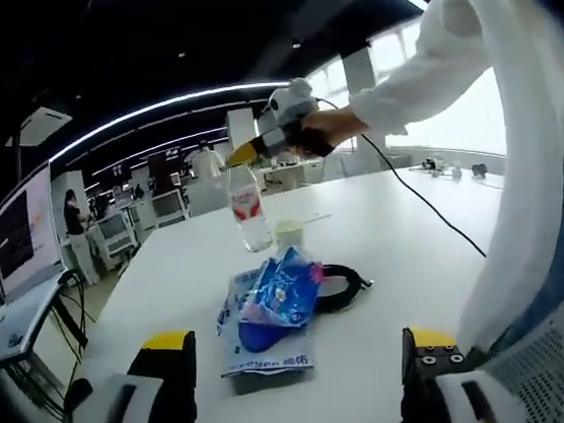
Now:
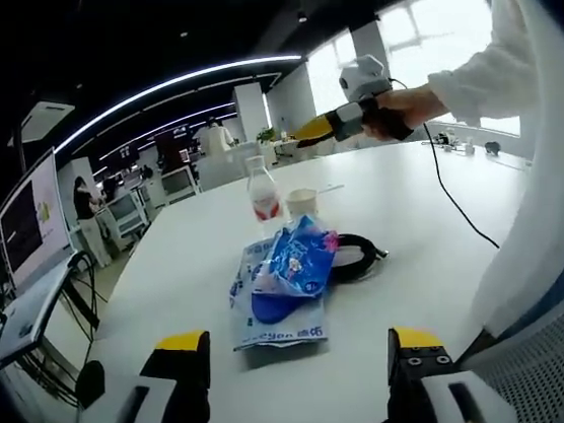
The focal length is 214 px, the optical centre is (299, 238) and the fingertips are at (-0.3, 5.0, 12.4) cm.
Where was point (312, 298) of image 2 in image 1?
[298, 328]
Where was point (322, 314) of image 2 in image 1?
[307, 344]
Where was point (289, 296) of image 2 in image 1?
[275, 326]
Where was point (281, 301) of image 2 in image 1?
[267, 331]
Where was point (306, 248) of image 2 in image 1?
[292, 278]
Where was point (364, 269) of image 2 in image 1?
[349, 299]
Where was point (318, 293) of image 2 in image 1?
[303, 323]
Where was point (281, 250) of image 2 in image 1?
[267, 280]
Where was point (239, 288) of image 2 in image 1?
[227, 317]
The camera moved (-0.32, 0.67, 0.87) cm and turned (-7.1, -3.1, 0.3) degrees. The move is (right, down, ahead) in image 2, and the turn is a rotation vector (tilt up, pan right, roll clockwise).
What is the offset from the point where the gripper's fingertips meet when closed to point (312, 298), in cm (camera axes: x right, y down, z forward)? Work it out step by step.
Match in image 1: (298, 328)
Lens distortion: small
Corrected for the turn = (298, 328) rotated by (7.1, 3.1, -0.3) degrees = (310, 298)
Shift in x = 310 - 312 = -2 px, too small to triangulate
Estimated depth ≈ 26.5 cm
Right of the camera ≈ 1.8 cm
Down from the camera ≈ 7.7 cm
Offset = (right, down, depth) - fingertips = (1.8, 7.7, 26.5) - (-0.3, 5.0, 12.4) = (2.1, 2.7, 14.1) cm
Is that point where the fingertips would close? no
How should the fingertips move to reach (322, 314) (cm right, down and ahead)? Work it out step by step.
Match in image 1: (307, 344)
Lens distortion: small
Corrected for the turn = (307, 344) rotated by (7.1, 3.1, -0.3) degrees = (318, 313)
Shift in x = 318 - 322 = -4 px, too small to triangulate
Estimated depth ≈ 24.1 cm
Right of the camera ≈ 2.7 cm
Down from the camera ≈ 9.1 cm
Offset = (right, down, depth) - fingertips = (2.7, 9.1, 24.1) - (-0.3, 5.0, 12.4) = (3.0, 4.1, 11.7) cm
Is that point where the fingertips would close? no
